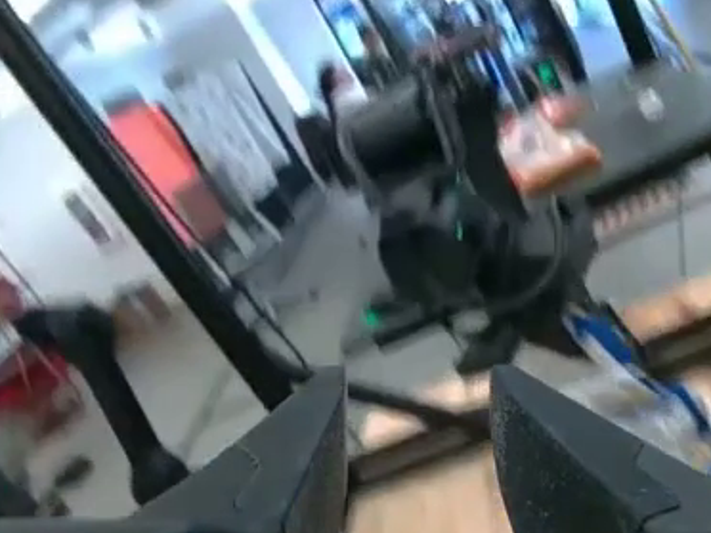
Q: Need depth of the point at column 6, row 195 from the camera. Use metres. Round it. Leave out the unit.
A: 5.1
Q: Depth-wise, which is further back, the point at column 627, row 77 or the point at column 266, row 86?
A: point at column 266, row 86
Q: How far off is the point at column 195, row 163 from whoever took this picture, in metres? Round it. Leave out the unit.
A: 4.5
Q: Give the depth of the point at column 322, row 335 relative to the camera. Use metres. Round it. Leave out the unit.
A: 3.4
Q: How do the point at column 549, row 188 and the point at column 301, row 27 compare, which is closer to the camera?
A: point at column 549, row 188
